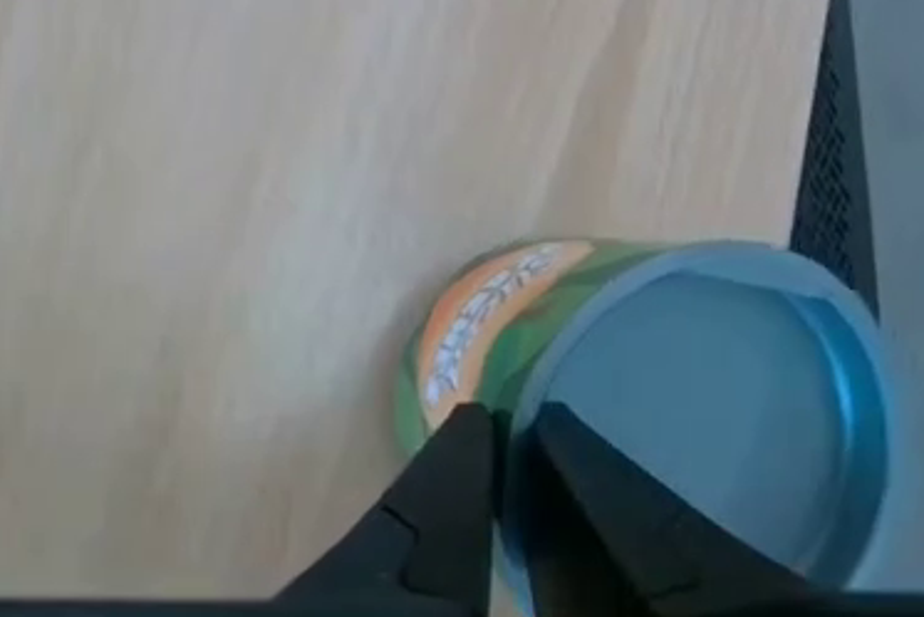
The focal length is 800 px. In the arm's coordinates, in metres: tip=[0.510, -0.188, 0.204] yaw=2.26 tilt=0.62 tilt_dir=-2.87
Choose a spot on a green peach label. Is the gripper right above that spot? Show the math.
Green peach label: pixel (558, 318)
Going straight down, the gripper lands at: (398, 446)
Error right in the image ≈ 0.007 m
Error up in the image ≈ 0.016 m
Image right, in the arm's axes = (cos(yaw), sin(yaw)) = (cos(2.26), sin(2.26)) = (-0.636, 0.772)
Image up, in the arm's axes = (-sin(yaw), cos(yaw)) = (-0.772, -0.636)
Move = error right · image right + error up · image up = 0.007 · (-0.636, 0.772) + 0.016 · (-0.772, -0.636) = (-0.017, -0.005) m
Goal = tip + move = (0.510, -0.188) + (-0.017, -0.005) = (0.493, -0.193) m
Distance to move = √((-0.017)² + (-0.005)²) = 0.018 m
Lined up (within 0.02 m)? 0.018 < 0.02, so yes
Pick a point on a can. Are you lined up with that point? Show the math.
Can: pixel (474, 338)
Going straight down, the gripper lands at: (398, 446)
Error right in the image ≈ 0.003 m
Error up in the image ≈ 0.017 m
Image right, in the arm's axes = (cos(yaw), sin(yaw)) = (cos(2.26), sin(2.26)) = (-0.636, 0.772)
Image up, in the arm's axes = (-sin(yaw), cos(yaw)) = (-0.772, -0.636)
Move = error right · image right + error up · image up = 0.003 · (-0.636, 0.772) + 0.017 · (-0.772, -0.636) = (-0.015, -0.008) m
Goal = tip + move = (0.510, -0.188) + (-0.015, -0.008) = (0.495, -0.196) m
Distance to move = √((-0.015)² + (-0.008)²) = 0.017 m
Lined up (within 0.02 m)? 0.017 < 0.02, so yes
